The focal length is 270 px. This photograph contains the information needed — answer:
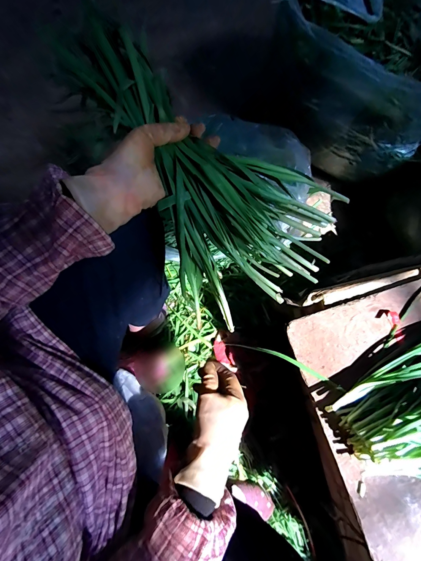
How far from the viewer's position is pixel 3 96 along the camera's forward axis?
963 mm

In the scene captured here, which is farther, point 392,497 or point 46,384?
point 392,497

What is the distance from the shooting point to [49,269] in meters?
0.297

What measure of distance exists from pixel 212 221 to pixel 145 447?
367 millimetres

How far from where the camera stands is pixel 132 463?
34.1 cm

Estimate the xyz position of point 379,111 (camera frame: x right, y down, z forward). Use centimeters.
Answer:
(38.4, -38.4, 60.2)

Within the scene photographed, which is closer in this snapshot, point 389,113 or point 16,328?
point 16,328

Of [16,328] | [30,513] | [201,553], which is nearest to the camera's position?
[30,513]

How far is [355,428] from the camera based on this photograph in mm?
355

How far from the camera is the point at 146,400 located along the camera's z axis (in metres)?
0.466

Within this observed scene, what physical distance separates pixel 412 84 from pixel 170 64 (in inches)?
31.64

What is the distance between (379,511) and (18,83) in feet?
4.830

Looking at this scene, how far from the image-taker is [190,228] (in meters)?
0.329

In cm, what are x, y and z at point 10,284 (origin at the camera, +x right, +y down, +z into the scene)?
(-21.2, 0.4, 28.8)

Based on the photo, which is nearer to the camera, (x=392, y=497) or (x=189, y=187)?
(x=189, y=187)

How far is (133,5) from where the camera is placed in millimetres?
1026

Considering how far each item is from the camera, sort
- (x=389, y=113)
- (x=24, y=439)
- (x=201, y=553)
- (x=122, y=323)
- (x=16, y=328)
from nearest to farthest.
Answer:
(x=24, y=439), (x=201, y=553), (x=16, y=328), (x=122, y=323), (x=389, y=113)

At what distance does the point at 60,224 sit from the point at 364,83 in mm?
686

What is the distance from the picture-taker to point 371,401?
373 mm

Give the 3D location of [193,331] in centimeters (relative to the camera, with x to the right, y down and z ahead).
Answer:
(-4.2, 12.5, 66.8)

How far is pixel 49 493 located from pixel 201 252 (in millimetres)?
277

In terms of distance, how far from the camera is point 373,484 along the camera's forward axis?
0.368m

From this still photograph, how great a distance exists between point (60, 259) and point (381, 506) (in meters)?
0.509
